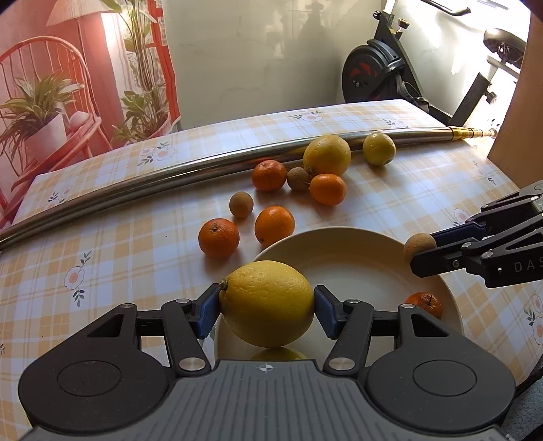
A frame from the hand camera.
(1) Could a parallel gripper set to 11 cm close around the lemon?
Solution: yep
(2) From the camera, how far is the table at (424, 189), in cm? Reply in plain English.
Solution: In camera coordinates, the table has a depth of 30.1 cm.
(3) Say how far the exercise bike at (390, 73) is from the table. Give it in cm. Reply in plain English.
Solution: The real-world distance between the exercise bike and the table is approximately 95.5 cm.
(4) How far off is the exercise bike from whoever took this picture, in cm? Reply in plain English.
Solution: Looking through the camera, the exercise bike is about 89.7 cm away.
